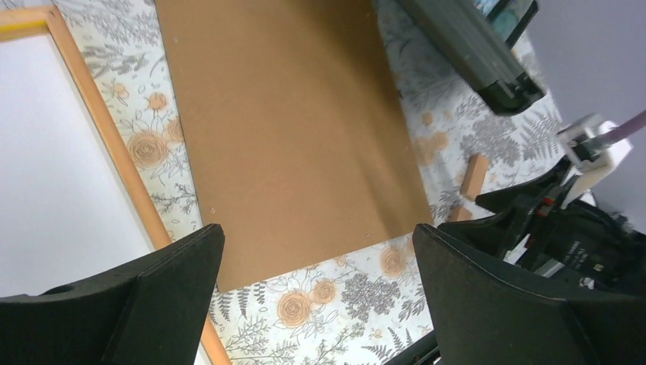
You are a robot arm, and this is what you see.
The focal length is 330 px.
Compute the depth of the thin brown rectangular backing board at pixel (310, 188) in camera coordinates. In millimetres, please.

409 mm

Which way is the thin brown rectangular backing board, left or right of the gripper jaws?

Left

